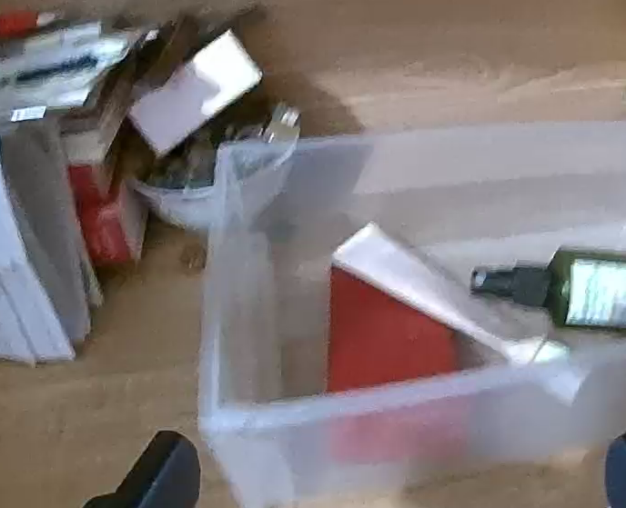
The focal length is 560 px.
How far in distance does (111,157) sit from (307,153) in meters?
0.113

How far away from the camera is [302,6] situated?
34.6 cm

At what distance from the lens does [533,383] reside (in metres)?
0.168

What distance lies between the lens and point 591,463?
8.21 inches

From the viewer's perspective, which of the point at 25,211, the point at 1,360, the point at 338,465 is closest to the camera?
the point at 338,465

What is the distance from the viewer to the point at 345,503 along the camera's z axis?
8.36 inches

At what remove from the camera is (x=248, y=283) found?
0.263 meters

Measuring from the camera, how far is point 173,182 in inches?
12.08

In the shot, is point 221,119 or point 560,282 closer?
point 560,282

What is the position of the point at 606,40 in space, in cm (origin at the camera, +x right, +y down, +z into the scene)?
(22.5, -17.5, 37.5)

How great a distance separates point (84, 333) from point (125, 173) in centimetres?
9.5

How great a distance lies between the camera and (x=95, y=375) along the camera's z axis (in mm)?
277

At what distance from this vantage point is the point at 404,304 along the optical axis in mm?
269

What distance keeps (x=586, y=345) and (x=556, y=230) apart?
0.113m

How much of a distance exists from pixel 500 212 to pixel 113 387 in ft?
0.787

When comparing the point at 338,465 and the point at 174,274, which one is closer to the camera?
the point at 338,465

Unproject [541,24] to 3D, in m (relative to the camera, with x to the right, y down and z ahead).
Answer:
(0.164, -0.175, 0.366)

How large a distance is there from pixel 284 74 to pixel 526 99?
189 mm

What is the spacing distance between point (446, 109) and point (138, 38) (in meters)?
0.233

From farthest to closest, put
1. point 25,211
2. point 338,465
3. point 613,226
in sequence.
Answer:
point 613,226 > point 25,211 > point 338,465

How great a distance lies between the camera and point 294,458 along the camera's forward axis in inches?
7.07

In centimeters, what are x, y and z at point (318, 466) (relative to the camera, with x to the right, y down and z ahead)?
(0.1, 7.5, 18.8)

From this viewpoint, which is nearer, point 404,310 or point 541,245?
point 404,310
